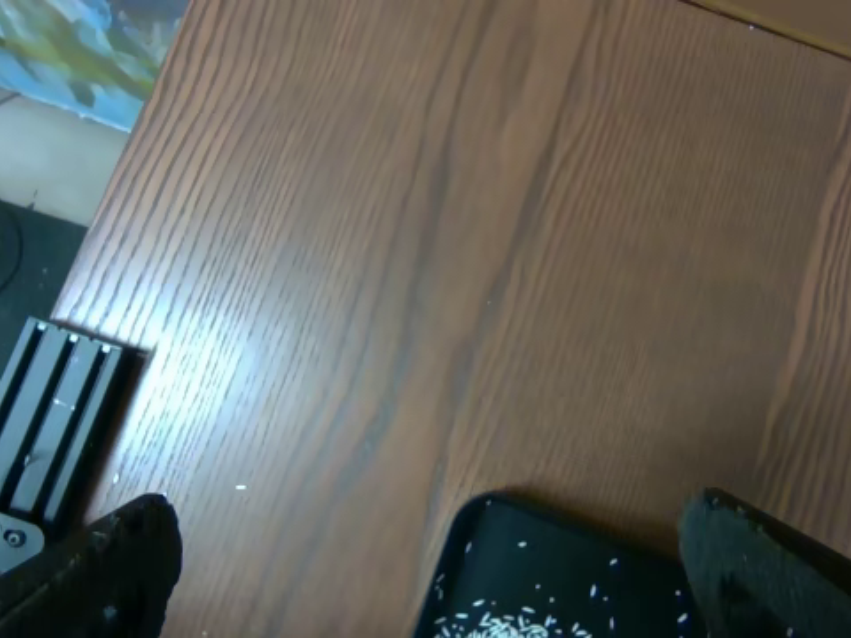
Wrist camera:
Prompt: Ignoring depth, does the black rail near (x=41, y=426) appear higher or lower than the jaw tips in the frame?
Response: Higher.

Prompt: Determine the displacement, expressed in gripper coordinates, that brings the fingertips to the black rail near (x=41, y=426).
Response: Left by 22.1 cm, down by 12.7 cm and forward by 19.6 cm.

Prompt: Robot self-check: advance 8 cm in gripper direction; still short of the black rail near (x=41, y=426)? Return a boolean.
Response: True

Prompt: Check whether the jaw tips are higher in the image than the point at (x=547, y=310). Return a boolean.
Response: False.

